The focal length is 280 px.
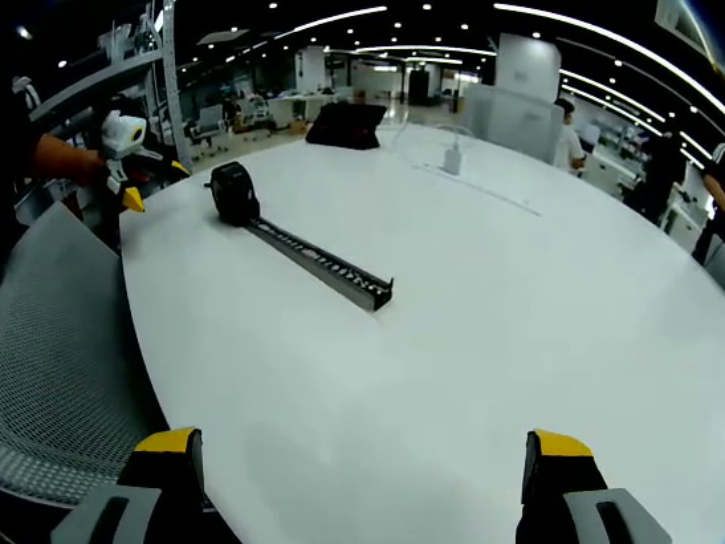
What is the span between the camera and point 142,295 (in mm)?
259

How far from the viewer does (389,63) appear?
180.46 inches

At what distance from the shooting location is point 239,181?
351 mm

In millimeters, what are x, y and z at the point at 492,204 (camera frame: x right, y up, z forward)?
(215, 115, 423)

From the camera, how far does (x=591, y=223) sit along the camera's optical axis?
41.9 centimetres

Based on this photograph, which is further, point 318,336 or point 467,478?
point 318,336

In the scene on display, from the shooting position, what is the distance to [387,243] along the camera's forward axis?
0.32m

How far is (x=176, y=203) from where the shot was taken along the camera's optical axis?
45.4 cm

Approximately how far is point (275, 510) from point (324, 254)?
0.785 feet

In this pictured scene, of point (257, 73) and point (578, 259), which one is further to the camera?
point (257, 73)

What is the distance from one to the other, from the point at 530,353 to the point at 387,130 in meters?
0.84

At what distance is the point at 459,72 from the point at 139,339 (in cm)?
607.1

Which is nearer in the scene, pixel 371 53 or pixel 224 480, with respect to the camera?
pixel 224 480

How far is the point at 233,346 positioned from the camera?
0.21 meters

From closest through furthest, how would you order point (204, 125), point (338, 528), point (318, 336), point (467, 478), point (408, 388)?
point (338, 528), point (467, 478), point (408, 388), point (318, 336), point (204, 125)

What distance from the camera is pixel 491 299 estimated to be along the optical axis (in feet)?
0.84

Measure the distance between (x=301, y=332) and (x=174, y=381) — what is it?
0.394 feet

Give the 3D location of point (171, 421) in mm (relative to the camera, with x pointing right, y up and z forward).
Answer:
(-145, -108, 152)

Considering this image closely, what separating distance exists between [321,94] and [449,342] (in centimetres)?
495.1

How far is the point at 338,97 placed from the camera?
13.955 feet

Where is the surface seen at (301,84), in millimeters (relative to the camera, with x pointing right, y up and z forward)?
(-1194, 3750, 4578)

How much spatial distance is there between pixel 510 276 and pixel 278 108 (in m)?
4.83

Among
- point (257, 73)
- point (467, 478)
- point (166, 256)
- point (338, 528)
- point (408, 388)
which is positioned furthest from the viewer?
point (257, 73)
